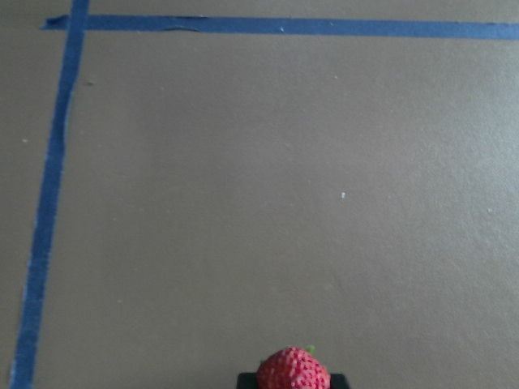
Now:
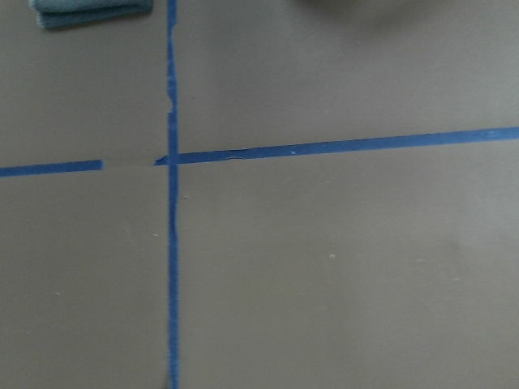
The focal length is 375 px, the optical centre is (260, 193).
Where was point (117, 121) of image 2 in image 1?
out of view
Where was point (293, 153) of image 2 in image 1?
[281, 30]
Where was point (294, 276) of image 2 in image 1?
[270, 227]
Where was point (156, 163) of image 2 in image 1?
[47, 25]
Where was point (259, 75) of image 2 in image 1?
out of view
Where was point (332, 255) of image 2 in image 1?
[337, 194]
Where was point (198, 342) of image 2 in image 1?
[74, 343]
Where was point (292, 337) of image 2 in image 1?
[257, 338]
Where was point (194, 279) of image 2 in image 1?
[84, 222]
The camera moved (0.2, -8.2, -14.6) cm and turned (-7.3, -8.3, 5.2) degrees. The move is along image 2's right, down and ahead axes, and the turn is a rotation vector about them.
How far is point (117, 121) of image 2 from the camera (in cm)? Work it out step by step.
Match in image 1: out of view, so can't triangulate
Estimated depth ≈ 36.6 cm
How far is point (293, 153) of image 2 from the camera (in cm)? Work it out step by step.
Match in image 1: (281, 30)
Lens distortion: small
Without the rotation = (281, 30) rotated by (7.3, 8.3, -5.2) degrees = (321, -38)
Disparity in y = -38 − 153 = -191 px
Pixels from centre = -38 − 193 = -231 px
Depth = (focal length × move down − pixels from centre × move ahead) ÷ disparity = (375 × (-8.2) − (-231) × (-14.6)) ÷ (-191) = (-3075 − 3372.6) ÷ (-191) = -6447.6 ÷ (-191) = 33.8 cm
